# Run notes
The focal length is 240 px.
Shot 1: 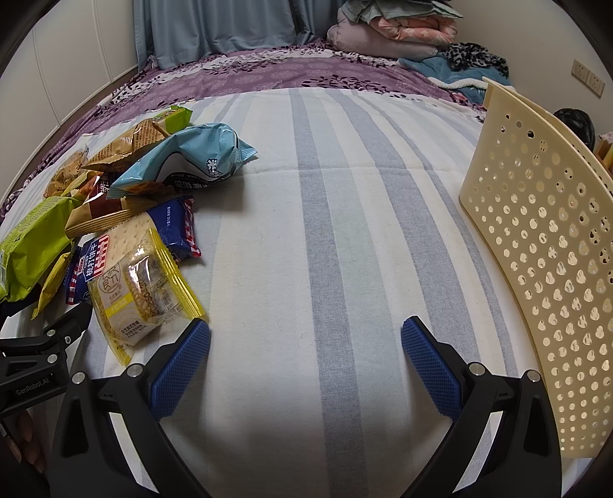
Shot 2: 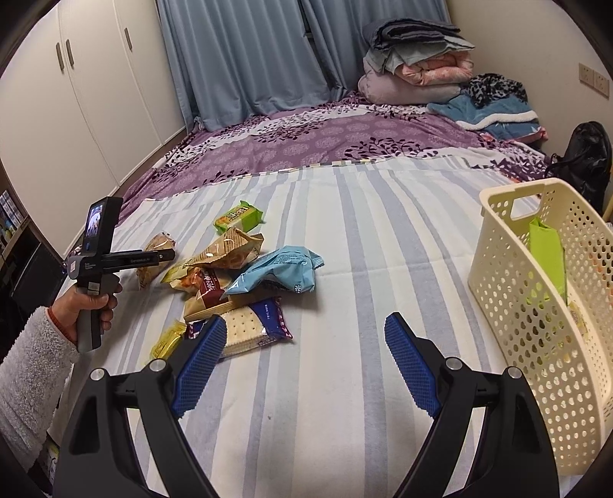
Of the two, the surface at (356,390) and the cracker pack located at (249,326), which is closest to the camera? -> the surface at (356,390)
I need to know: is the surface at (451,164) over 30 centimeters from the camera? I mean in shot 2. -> yes
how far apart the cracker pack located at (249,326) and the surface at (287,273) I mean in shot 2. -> 6.6 centimeters
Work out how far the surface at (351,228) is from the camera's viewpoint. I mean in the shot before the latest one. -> 14.4 centimeters
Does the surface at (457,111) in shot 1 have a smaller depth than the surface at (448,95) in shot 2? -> yes
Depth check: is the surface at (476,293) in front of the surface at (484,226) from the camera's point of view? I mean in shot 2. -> no
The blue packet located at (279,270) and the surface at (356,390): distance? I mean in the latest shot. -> 13.0 centimeters
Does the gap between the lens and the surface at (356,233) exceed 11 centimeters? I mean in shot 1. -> yes
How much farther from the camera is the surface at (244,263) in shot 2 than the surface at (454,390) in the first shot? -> 21.6 centimeters
